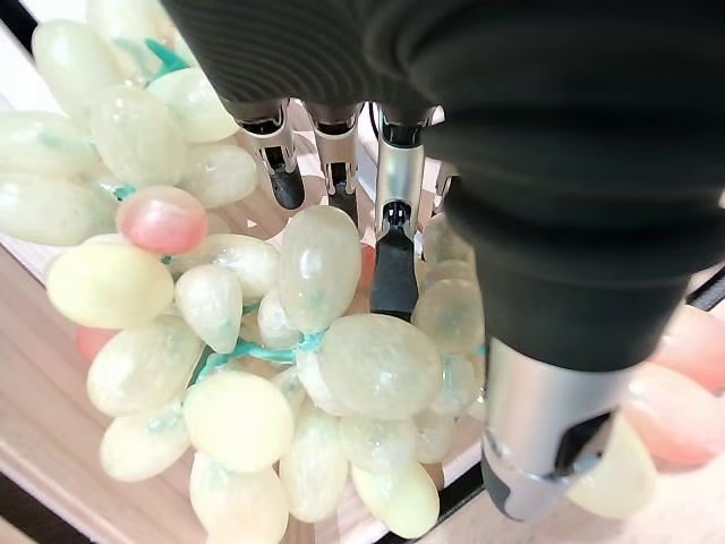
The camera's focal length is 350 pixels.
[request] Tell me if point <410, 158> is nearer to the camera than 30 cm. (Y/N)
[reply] Y
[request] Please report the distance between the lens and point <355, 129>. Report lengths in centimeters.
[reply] approximately 12.6 cm
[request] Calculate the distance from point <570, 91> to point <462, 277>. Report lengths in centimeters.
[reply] approximately 8.9 cm
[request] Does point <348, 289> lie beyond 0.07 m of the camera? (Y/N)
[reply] Y
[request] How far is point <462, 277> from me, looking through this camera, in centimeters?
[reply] approximately 12.6 cm
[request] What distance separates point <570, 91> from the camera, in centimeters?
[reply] approximately 3.9 cm
